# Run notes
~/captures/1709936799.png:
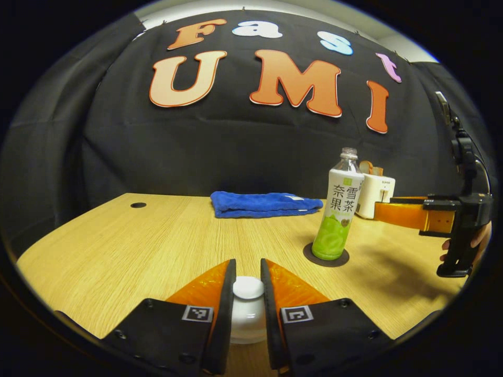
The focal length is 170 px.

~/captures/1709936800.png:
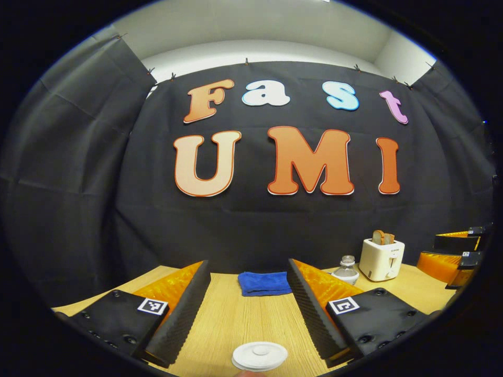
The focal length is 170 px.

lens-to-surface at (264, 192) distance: 664 mm
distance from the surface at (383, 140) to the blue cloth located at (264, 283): 873 mm
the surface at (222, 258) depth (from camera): 665 mm
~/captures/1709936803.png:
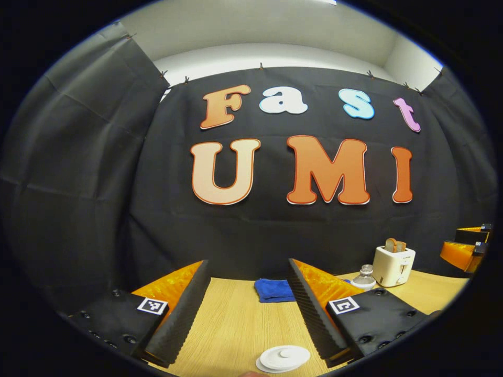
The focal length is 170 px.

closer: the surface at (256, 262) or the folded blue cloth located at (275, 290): the folded blue cloth located at (275, 290)
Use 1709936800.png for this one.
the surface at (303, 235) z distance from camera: 647 mm
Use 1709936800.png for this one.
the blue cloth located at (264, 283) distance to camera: 507 mm
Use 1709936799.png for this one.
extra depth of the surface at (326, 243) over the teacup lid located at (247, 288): 174 mm
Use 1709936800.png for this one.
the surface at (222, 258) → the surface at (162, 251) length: 296 mm
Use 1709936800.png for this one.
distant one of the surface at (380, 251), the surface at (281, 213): the surface at (281, 213)
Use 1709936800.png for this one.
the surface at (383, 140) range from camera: 583 mm
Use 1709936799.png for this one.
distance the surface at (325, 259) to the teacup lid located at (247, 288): 243 mm
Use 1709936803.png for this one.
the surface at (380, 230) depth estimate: 540 mm
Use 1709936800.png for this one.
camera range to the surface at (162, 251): 662 mm
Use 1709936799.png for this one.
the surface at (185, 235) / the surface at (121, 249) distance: 159 mm
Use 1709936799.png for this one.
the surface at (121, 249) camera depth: 243 mm
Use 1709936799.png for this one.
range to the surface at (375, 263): 242 mm
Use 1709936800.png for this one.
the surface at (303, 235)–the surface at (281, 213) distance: 144 mm
